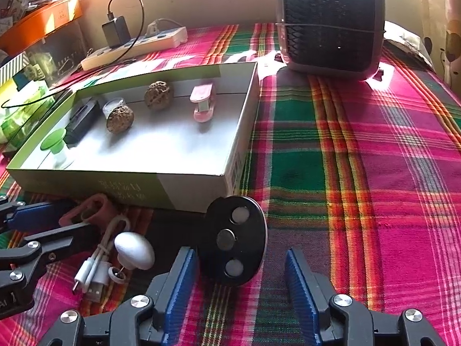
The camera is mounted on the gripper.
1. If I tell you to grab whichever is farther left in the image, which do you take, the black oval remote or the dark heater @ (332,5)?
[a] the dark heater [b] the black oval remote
[b]
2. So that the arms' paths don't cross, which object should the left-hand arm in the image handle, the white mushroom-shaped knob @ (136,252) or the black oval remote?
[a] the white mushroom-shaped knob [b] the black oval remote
[a]
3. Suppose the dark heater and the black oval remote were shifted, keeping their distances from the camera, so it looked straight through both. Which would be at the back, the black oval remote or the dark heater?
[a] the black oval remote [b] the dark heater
[b]
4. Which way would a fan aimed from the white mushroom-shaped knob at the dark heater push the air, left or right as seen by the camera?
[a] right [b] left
[a]
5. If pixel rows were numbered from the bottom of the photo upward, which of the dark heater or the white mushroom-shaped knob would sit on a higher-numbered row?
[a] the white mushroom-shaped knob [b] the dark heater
[b]
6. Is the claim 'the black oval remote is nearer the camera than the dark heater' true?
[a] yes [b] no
[a]
